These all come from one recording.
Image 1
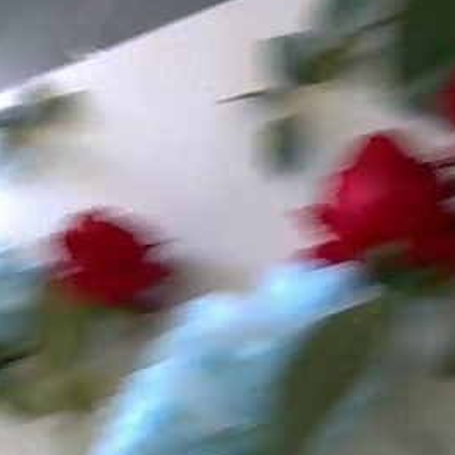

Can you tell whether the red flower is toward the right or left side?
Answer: left
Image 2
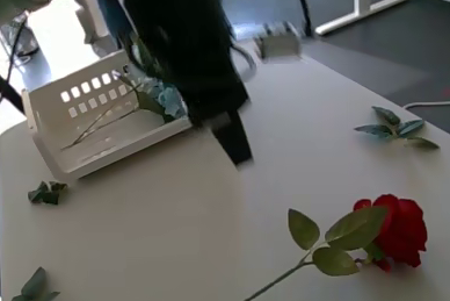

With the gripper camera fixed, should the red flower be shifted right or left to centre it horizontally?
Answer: left
